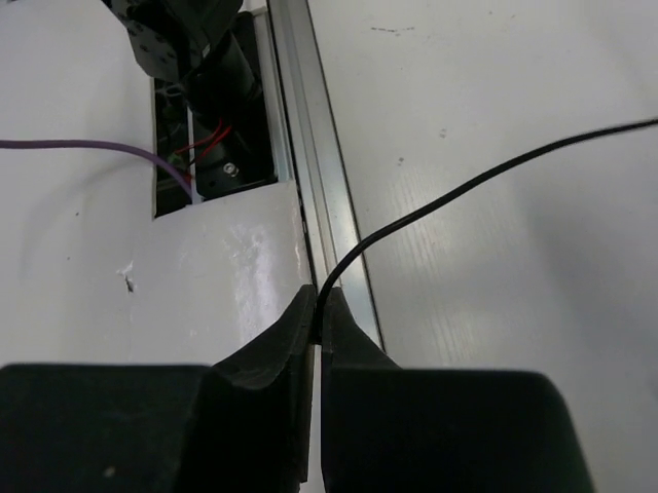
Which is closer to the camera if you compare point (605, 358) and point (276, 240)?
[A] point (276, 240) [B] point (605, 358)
B
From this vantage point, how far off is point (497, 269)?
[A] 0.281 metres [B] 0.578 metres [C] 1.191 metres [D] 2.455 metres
A
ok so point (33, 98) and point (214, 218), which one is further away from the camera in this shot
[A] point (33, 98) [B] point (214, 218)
A
